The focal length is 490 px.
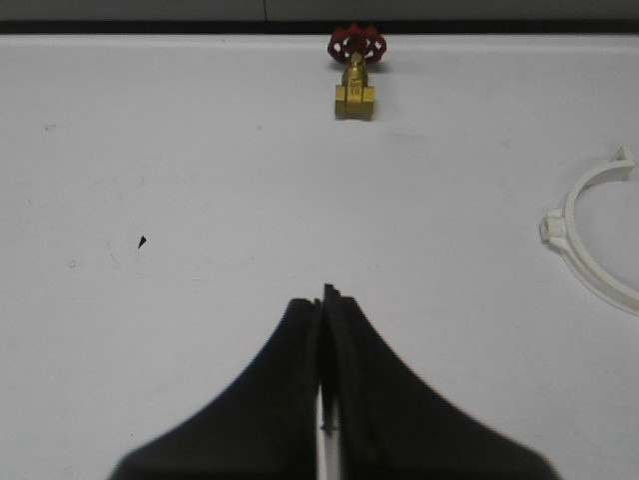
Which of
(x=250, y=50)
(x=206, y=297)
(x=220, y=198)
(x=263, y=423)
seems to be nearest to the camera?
(x=263, y=423)

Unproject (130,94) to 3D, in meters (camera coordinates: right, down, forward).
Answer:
(-0.175, -0.113, 0.453)

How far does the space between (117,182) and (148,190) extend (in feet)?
0.091

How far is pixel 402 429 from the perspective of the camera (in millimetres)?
64

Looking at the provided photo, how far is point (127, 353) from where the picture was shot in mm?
331

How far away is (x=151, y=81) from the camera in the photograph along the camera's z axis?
1.516 feet

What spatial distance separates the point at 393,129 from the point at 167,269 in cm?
22.3

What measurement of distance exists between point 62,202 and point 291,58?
9.54 inches

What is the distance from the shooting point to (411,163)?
413 mm

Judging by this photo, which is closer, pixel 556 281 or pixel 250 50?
pixel 556 281

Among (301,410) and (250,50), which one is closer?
(301,410)

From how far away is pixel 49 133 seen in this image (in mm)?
430

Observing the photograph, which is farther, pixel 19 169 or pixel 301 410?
pixel 19 169

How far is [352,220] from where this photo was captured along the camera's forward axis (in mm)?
384

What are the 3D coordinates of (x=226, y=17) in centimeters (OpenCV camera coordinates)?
(-9.4, -19.9, 49.1)

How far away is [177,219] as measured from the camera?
0.385 meters

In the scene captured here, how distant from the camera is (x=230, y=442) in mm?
60

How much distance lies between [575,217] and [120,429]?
1.173 feet

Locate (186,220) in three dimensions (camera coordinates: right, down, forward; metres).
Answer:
(-0.105, 0.002, 0.384)

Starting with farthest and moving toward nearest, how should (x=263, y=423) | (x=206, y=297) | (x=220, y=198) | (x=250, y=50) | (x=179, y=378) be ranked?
(x=250, y=50), (x=220, y=198), (x=206, y=297), (x=179, y=378), (x=263, y=423)

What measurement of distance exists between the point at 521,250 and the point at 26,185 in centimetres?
39.5

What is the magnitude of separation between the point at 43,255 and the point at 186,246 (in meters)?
0.105

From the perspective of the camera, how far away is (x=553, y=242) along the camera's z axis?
1.185 feet
